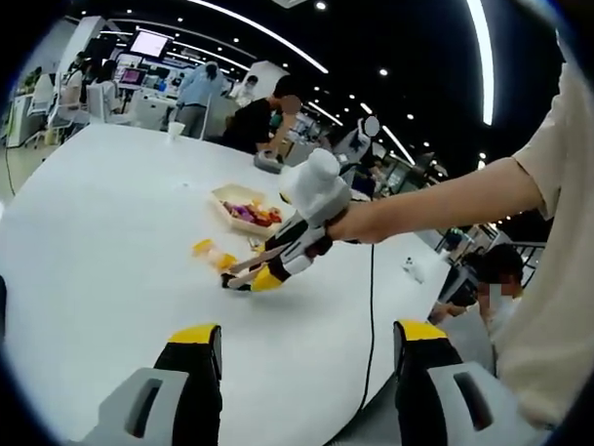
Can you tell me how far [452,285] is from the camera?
7.784ft

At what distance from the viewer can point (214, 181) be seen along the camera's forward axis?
0.60 meters

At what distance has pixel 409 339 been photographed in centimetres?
8.1

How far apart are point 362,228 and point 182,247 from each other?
285 mm

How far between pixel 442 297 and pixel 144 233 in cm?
343.9

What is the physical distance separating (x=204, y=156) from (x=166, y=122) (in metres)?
1.98

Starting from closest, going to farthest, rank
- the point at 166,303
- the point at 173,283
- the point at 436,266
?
the point at 166,303
the point at 173,283
the point at 436,266

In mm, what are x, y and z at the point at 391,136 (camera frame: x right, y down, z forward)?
(2572, -2406, 4906)

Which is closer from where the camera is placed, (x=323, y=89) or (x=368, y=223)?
(x=368, y=223)

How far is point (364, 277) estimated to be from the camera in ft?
1.74

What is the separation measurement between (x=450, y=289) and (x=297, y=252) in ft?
10.67

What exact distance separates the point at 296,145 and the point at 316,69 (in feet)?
6.74

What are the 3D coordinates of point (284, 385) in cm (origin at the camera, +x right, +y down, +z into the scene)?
(-1.7, 19.6, 19.3)

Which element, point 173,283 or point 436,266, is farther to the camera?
point 436,266

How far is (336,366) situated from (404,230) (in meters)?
0.22

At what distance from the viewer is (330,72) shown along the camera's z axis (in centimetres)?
381.2

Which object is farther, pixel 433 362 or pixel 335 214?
pixel 335 214

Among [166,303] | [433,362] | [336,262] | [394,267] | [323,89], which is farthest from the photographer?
[323,89]

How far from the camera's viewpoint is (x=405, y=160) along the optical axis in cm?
506.7

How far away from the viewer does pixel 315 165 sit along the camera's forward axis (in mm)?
213

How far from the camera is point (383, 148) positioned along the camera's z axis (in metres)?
5.10

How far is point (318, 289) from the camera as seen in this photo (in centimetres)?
39.6

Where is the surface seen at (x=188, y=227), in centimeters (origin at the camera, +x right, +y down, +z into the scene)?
(-21.0, 0.8, 36.2)
